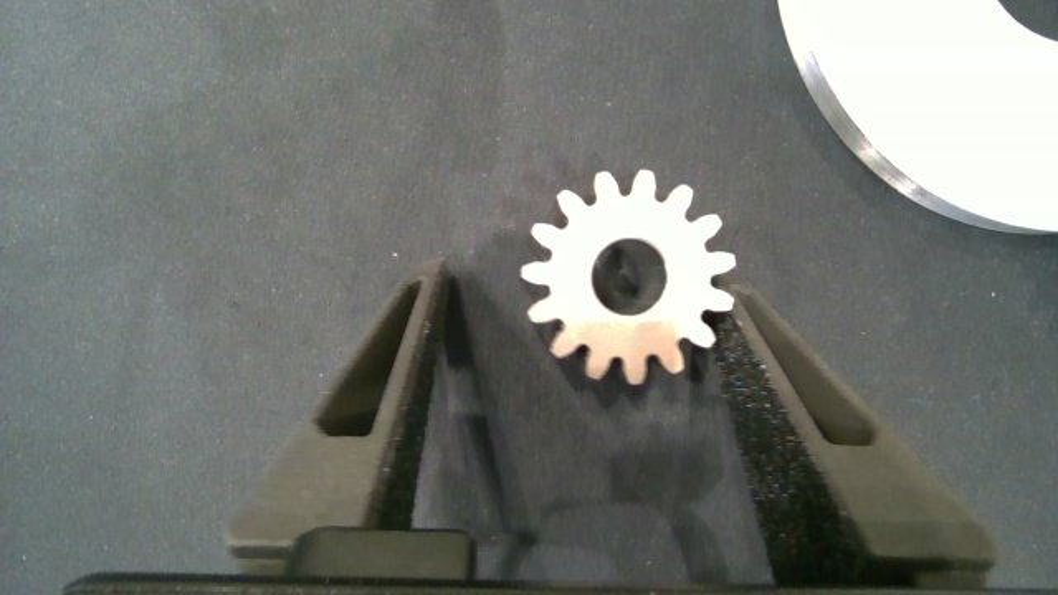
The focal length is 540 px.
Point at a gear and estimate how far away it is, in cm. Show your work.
Position in the image: (640, 336)
Opposite edges: (523, 277), (710, 277)
Size in pixels = 710 - 523 = 187 px
Real size: about 3.6 cm
Distance from the camera = focal length * real size / size in pixels = 540 * 3.6 / 187 = 10.4 cm
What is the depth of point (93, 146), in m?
0.123
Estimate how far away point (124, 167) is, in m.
0.124
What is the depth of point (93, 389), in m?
0.125
